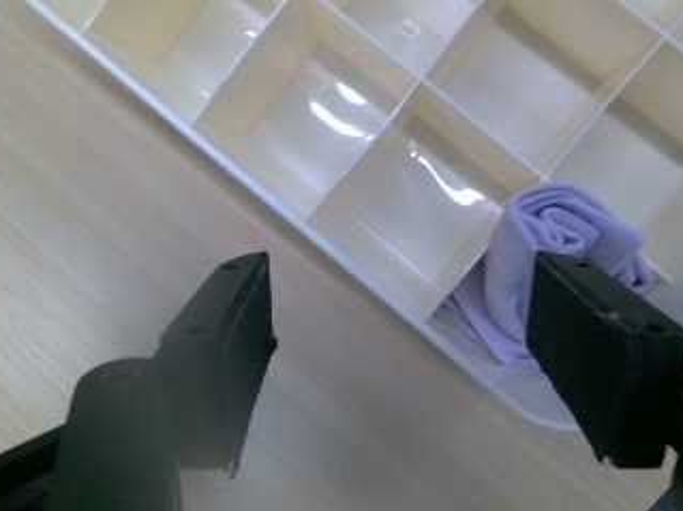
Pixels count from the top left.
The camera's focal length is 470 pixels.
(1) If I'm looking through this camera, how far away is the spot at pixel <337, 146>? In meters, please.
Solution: The depth is 0.217 m.
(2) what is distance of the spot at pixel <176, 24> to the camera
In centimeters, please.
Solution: The spot at pixel <176, 24> sits about 21.9 cm away.
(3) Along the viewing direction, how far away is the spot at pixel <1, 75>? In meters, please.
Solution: It's 0.239 m away.
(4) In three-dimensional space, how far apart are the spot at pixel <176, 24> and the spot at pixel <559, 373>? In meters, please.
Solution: About 0.220 m.
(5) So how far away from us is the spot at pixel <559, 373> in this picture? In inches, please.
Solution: Looks like 3.4 in.
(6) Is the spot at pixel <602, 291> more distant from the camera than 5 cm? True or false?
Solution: true
